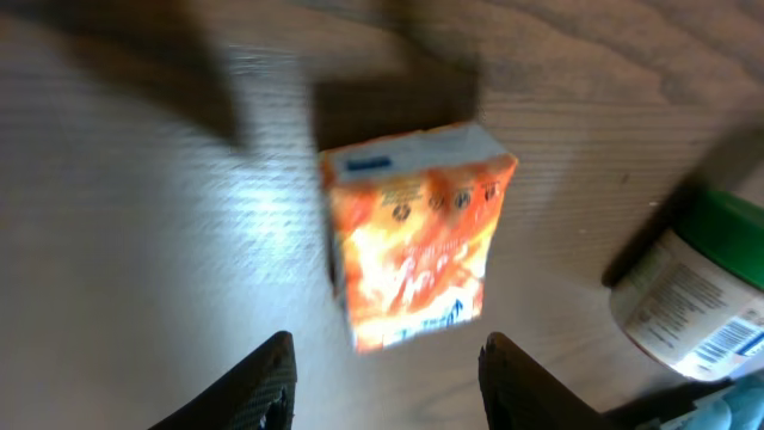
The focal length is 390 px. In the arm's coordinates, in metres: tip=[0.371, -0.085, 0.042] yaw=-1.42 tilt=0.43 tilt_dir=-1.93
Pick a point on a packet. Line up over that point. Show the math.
Packet: at (414, 185)
Going straight down, the gripper lands at: (353, 288)
Error right in the image ≈ 0.018 m
Error up in the image ≈ 0.031 m
Image right, in the arm's axes = (cos(yaw), sin(yaw)) = (cos(-1.42), sin(-1.42)) = (0.150, -0.989)
Image up, in the arm's axes = (-sin(yaw), cos(yaw)) = (0.989, 0.150)
Move = error right · image right + error up · image up = 0.018 · (0.150, -0.989) + 0.031 · (0.989, 0.150) = (0.033, -0.013) m
Goal = tip + move = (0.371, -0.085) + (0.033, -0.013) = (0.404, -0.098) m
Distance to move = √(0.033² + (-0.013)²) = 0.035 m
Lined up already (within 0.02 m)? 0.035 ≥ 0.02, so no
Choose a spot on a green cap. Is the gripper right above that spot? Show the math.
Green cap: at (720, 226)
Going straight down, the gripper lands at: (353, 288)
Error right in the image ≈ 0.180 m
Error up in the image ≈ -0.028 m (measured in the arm's xy plane; from this camera angle, the point appears above the landing spot)
Image right, in the arm's axes = (cos(yaw), sin(yaw)) = (cos(-1.42), sin(-1.42)) = (0.150, -0.989)
Image up, in the arm's axes = (-sin(yaw), cos(yaw)) = (0.989, 0.150)
Move = error right · image right + error up · image up = 0.180 · (0.150, -0.989) + (-0.028) · (0.989, 0.150) = (-0.001, -0.182) m
Goal = tip + move = (0.371, -0.085) + (-0.001, -0.182) = (0.370, -0.267) m
Distance to move = √((-0.001)² + (-0.182)²) = 0.182 m
Lined up (within 0.02 m)? 0.182 ≥ 0.02, so no
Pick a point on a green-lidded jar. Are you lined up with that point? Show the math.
Green-lidded jar: at (688, 296)
Going straight down, the gripper lands at: (353, 288)
Error right in the image ≈ 0.165 m
Error up in the image ≈ -0.059 m
Image right, in the arm's axes = (cos(yaw), sin(yaw)) = (cos(-1.42), sin(-1.42)) = (0.150, -0.989)
Image up, in the arm's axes = (-sin(yaw), cos(yaw)) = (0.989, 0.150)
Move = error right · image right + error up · image up = 0.165 · (0.150, -0.989) + (-0.059) · (0.989, 0.150) = (-0.034, -0.172) m
Goal = tip + move = (0.371, -0.085) + (-0.034, -0.172) = (0.337, -0.257) m
Distance to move = √((-0.034)² + (-0.172)²) = 0.175 m
Lined up (within 0.02 m)? 0.175 ≥ 0.02, so no
